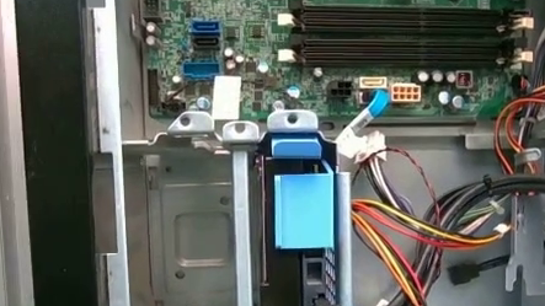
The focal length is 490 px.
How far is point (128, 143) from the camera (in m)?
0.161
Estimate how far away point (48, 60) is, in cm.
14.1
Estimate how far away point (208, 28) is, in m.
0.291
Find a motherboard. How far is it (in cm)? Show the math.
Location: (319, 1)
Endpoints: (143, 11), (523, 11)
Size in pixels = 523 - 143 = 380 px
Actual size ≈ 23.4 cm
Depth = focal length × actual size / size in pixels = 490 × 23.4 / 380 = 30.2 cm
